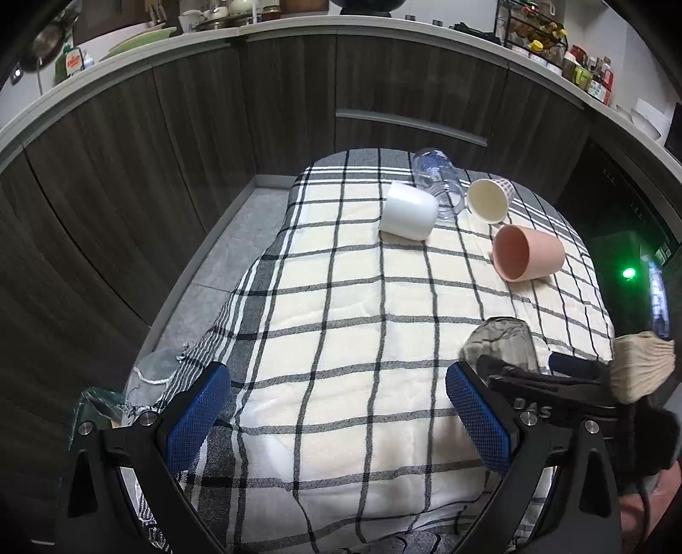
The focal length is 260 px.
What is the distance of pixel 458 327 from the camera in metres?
0.26

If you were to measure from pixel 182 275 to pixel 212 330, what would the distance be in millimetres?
686

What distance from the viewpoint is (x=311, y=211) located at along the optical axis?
36.4 cm

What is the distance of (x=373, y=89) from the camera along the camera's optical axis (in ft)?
2.38

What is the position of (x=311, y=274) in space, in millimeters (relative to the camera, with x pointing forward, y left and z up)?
(296, 30, 16)

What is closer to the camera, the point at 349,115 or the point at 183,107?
the point at 183,107

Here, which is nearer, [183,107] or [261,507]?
[261,507]

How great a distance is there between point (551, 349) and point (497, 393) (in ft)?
0.87

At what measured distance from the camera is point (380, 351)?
0.800 ft

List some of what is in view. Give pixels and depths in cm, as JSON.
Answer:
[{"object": "cloth", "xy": [341, 323], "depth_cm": 26.0}]

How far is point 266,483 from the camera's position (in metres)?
0.16

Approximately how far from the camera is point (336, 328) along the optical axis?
0.844ft

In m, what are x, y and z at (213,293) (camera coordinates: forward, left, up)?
(0.856, 0.441, -0.019)

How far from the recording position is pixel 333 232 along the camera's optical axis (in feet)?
1.11

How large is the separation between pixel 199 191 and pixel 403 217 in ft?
2.54

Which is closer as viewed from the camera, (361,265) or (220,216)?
(361,265)

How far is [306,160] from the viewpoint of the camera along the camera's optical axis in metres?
1.03

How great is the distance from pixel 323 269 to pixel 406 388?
0.16m
